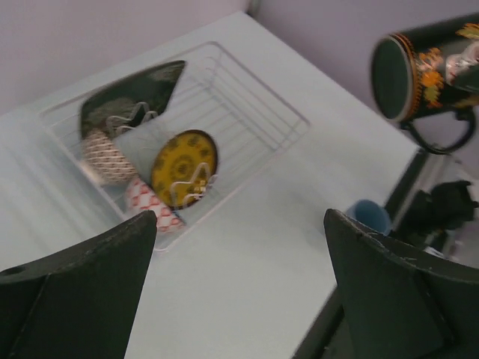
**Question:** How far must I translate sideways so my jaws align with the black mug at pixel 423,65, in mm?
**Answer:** 191mm right.

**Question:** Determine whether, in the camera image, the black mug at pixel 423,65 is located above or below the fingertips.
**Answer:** Above.

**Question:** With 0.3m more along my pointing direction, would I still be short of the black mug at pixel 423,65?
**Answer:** No.

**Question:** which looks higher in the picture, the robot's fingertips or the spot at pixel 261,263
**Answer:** The robot's fingertips.

